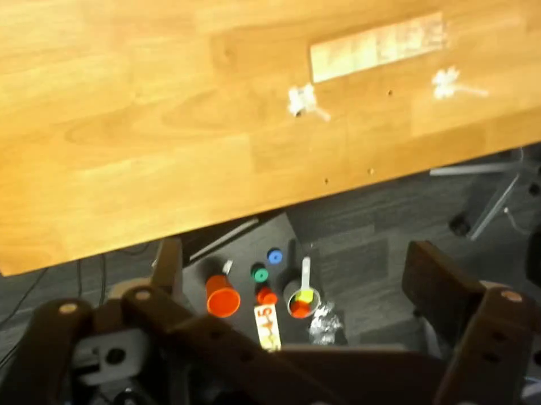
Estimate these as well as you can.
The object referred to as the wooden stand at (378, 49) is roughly 8.8 inches long.
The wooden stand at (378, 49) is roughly 2.3 inches across.
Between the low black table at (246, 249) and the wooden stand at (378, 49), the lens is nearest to the wooden stand.
